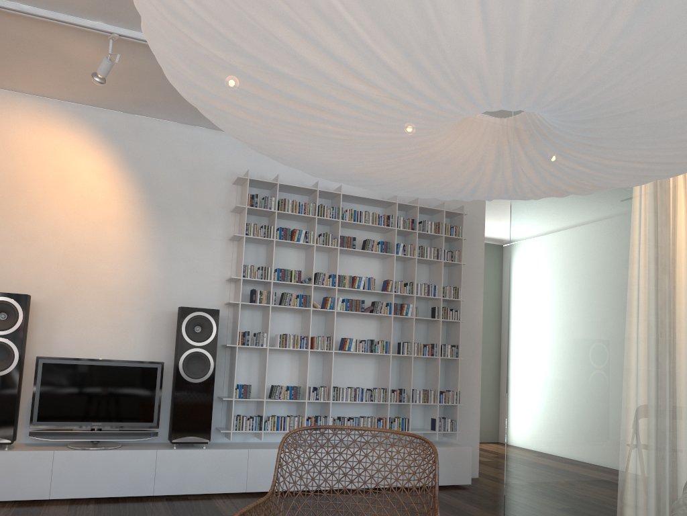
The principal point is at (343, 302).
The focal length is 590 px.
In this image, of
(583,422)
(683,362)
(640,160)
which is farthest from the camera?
(583,422)

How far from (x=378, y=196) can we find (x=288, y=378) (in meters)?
1.79

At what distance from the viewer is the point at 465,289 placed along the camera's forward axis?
554 centimetres

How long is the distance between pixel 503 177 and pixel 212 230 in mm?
3578

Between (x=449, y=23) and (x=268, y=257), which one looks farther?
(x=268, y=257)

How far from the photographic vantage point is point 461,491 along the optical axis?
4.80 meters

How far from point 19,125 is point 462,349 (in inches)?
158

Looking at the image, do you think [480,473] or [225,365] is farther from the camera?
[480,473]

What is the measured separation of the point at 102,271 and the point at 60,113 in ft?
3.88

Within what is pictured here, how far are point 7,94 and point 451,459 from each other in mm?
4366

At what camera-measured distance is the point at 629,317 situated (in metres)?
2.31

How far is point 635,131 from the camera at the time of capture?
3.63ft

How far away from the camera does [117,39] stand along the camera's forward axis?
3.45 meters

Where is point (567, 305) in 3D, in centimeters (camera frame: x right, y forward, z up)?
(99, 262, -1)

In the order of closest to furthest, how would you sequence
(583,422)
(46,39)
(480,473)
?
(583,422) < (46,39) < (480,473)

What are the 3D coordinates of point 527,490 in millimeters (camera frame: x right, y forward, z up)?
(858, 2763, -872)

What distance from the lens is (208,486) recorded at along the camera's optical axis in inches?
165

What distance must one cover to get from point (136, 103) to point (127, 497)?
2794mm

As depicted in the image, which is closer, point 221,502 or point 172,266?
point 221,502

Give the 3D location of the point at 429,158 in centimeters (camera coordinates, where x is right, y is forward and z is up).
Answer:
(19, 134, 32)

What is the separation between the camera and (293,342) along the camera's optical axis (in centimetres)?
466

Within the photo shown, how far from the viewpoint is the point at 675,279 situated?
2.13m

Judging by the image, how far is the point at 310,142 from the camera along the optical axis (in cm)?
127
